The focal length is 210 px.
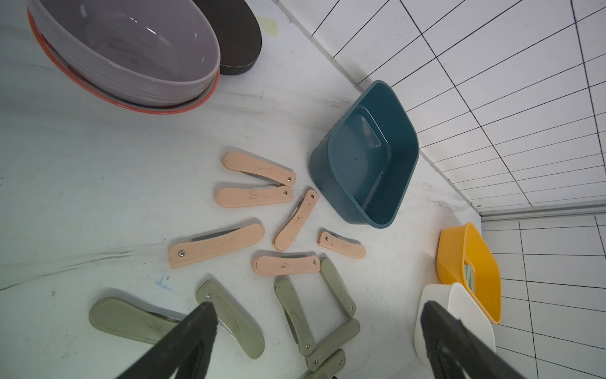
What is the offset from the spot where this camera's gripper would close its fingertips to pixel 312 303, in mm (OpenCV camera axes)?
(-2, 98, 203)

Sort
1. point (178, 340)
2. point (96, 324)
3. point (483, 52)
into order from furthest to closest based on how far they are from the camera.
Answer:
point (483, 52)
point (96, 324)
point (178, 340)

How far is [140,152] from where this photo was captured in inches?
8.29

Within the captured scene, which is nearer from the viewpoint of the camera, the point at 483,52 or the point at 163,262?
the point at 163,262

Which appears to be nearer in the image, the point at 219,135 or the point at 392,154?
the point at 219,135

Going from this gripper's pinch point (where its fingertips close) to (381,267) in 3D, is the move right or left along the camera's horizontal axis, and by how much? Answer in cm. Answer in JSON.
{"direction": "right", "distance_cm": 12.6}

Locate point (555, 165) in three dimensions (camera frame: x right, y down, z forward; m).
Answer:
(0.610, -0.060, 0.535)

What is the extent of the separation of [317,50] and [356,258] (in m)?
0.356

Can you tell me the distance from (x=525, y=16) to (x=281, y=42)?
1.220 ft

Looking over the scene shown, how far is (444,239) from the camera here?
526 mm

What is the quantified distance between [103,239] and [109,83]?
0.122 meters

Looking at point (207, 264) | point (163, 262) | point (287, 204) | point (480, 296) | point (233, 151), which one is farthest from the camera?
point (480, 296)

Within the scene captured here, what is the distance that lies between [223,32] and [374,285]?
0.422 meters

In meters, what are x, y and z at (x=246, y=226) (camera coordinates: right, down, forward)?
(-0.080, 0.040, 0.252)

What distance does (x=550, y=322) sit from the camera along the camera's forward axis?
60.2 cm

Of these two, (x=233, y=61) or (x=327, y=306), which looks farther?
(x=327, y=306)

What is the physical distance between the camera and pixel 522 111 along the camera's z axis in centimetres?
44.3

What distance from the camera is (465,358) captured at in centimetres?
6.7

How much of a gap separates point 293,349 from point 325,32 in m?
0.492

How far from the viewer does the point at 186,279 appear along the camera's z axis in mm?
216

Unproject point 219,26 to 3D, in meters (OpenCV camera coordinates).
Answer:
(-0.118, -0.191, 0.264)

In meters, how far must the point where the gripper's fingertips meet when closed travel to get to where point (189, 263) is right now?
0.173

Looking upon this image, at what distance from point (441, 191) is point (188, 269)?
635 mm

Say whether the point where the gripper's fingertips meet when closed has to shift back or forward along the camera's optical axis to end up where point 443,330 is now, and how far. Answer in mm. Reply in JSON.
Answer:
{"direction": "back", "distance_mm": 17}

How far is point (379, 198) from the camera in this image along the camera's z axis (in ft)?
1.274

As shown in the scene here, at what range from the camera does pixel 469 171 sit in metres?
0.635

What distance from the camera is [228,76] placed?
0.920 ft
